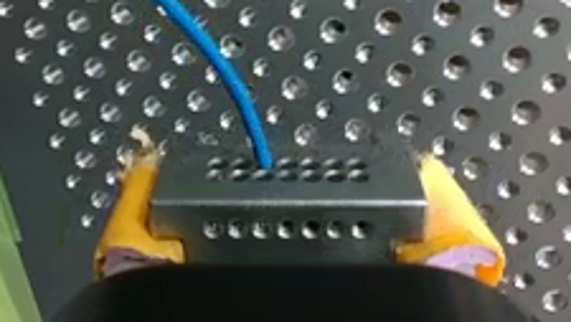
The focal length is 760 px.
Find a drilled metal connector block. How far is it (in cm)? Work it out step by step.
Location: (326, 209)
Edge pixels: (152, 208), (424, 201)
Size in the image = sqrt((424 - 152)**2 + (208 - 201)**2) = 272 px
True size ~ 3.9 cm
Distance = focal length * true size / size in the image = 760 * 3.9 / 272 = 10.9 cm
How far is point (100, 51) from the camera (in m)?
0.303
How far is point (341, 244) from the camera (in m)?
0.110
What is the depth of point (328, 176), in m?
0.114
